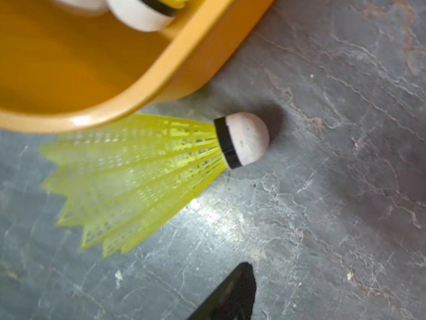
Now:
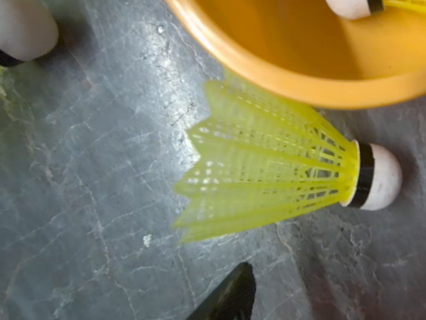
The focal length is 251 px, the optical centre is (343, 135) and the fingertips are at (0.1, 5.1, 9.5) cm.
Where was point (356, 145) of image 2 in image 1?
[211, 122]
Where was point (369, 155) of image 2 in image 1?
[224, 125]
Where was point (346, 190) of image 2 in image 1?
[220, 159]
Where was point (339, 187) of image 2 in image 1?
[214, 159]
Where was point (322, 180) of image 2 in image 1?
[191, 162]
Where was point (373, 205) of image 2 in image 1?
[247, 158]
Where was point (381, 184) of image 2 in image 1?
[241, 141]
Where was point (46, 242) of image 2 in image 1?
out of view
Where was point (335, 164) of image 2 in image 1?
[195, 146]
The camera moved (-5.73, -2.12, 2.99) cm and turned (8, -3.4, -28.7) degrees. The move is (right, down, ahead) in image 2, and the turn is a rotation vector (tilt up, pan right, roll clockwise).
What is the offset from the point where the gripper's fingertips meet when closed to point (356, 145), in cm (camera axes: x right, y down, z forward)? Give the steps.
Match in image 1: (211, 122)
Lens distortion: small
Without the rotation = (211, 122) rotated by (-8, 3.4, 28.7) degrees = (244, 100)
Disparity in x = 244 - 356 = -112 px
Pixels from centre = 244 - 343 = -99 px
Depth = (focal length · move right - pixels from centre · move ahead) / disparity = (251 · (-5.73) - (-99) · 2.99) / (-112) = (-1438.23 - (-296.01)) / (-112) = -1142.22 / (-112) = 10.2 cm
Right of the camera = (x - centre x) · depth / focal length = (356 - 343) · 10.2 / 251 = 0.5 cm
Down from the camera = (y - centre y) · depth / focal length = (145 - 135) · 10.2 / 251 = 0.4 cm
Offset = (right, down, depth) - fingertips = (0.5, 0.4, 10.2) - (0.1, 5.1, 9.5) = (0.4, -4.7, 0.7) cm
Between the fingers? no
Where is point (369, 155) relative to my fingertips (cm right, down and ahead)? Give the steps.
Match in image 1: (224, 125)
Lens distortion: small
Without the rotation = (224, 125) rotated by (-8, 3.4, 28.7) degrees = (253, 108)
Disparity in x = 253 - 369 = -116 px
Pixels from centre = 253 - 343 = -90 px
Depth = (focal length · move right - pixels from centre · move ahead) / disparity = (251 · (-5.73) - (-90) · 2.99) / (-116) = (-1438.23 - (-269.1)) / (-116) = -1169.13 / (-116) = 10.1 cm
Right of the camera = (x - centre x) · depth / focal length = (369 - 343) · 10.1 / 251 = 1.0 cm
Down from the camera = (y - centre y) · depth / focal length = (155 - 135) · 10.1 / 251 = 0.8 cm
Offset = (right, down, depth) - fingertips = (1.0, 0.8, 10.1) - (0.1, 5.1, 9.5) = (0.9, -4.3, 0.6) cm
Between the fingers? no
